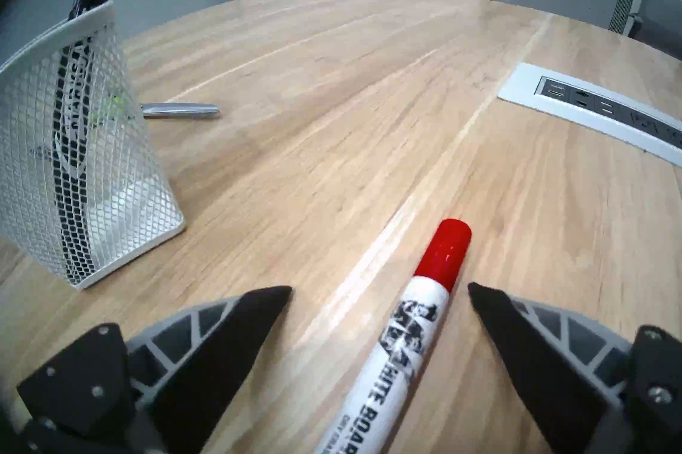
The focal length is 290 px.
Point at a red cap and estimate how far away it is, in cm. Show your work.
Pixel: (444, 254)
Endpoints: (429, 244), (463, 260)
Size in the image = sqrt((463 - 429)^2 + (260 - 244)^2) = 38 px
Actual size: about 1.6 cm
Distance from the camera = focal length * actual size / size in the image = 290 * 1.6 / 38 = 12.2 cm
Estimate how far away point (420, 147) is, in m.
0.200
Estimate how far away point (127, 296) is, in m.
0.121
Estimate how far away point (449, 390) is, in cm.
9.8
